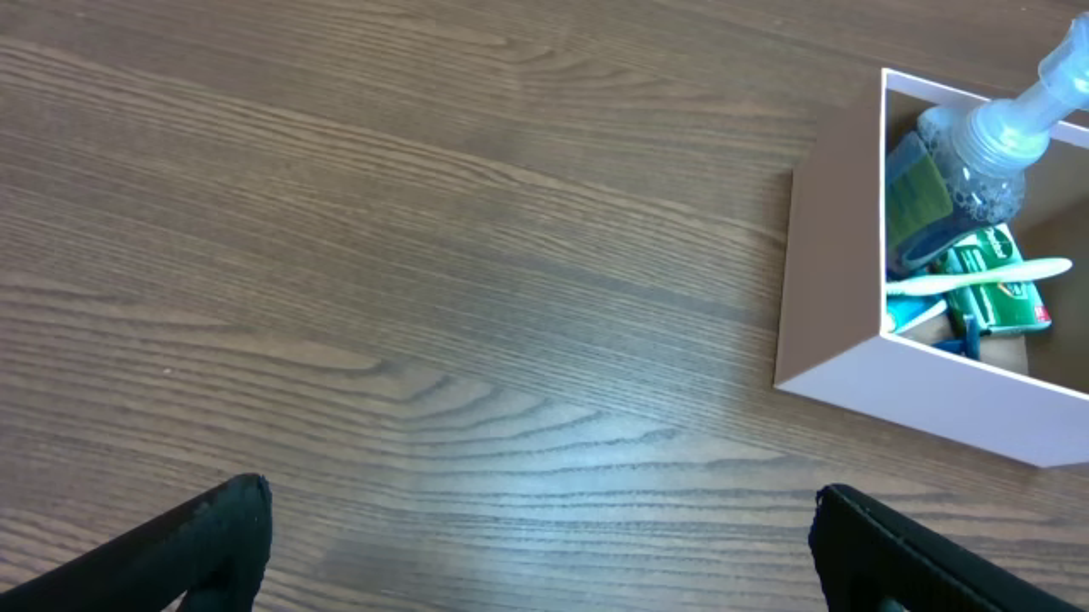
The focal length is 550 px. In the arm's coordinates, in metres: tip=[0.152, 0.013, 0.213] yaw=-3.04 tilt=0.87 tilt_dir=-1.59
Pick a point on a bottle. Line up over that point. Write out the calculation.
Bottle: at (958, 162)
Where the gripper would land: (482, 531)
Offset right in the image ≈ 0.251 m
Offset up in the image ≈ 0.193 m
Image right, in the arm's axes = (cos(yaw), sin(yaw)) = (cos(-3.04), sin(-3.04)) = (-0.995, -0.101)
Image up, in the arm's axes = (-sin(yaw), cos(yaw)) = (0.101, -0.995)
Move = offset right × image right + offset up × image up = 0.251 × (-0.995, -0.101) + 0.193 × (0.101, -0.995) = (-0.230, -0.217) m
Target = tip + move = (0.152, 0.013) + (-0.230, -0.217) = (-0.078, -0.204) m
Distance to move = √((-0.230)² + (-0.217)²) = 0.316 m
Already lined up (within 0.02 m)? 0.316 ≥ 0.02, so no
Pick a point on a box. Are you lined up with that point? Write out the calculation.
Box: at (853, 366)
Where the gripper would land: (482, 531)
Offset right in the image ≈ 0.190 m
Offset up in the image ≈ 0.082 m
Image right, in the arm's axes = (cos(yaw), sin(yaw)) = (cos(-3.04), sin(-3.04)) = (-0.995, -0.101)
Image up, in the arm's axes = (-sin(yaw), cos(yaw)) = (0.101, -0.995)
Move = offset right × image right + offset up × image up = 0.190 × (-0.995, -0.101) + 0.082 × (0.101, -0.995) = (-0.181, -0.101) m
Target = tip + move = (0.152, 0.013) + (-0.181, -0.101) = (-0.029, -0.088) m
Distance to move = √((-0.181)² + (-0.101)²) = 0.207 m
Lined up (within 0.02 m)? 0.207 ≥ 0.02, so no
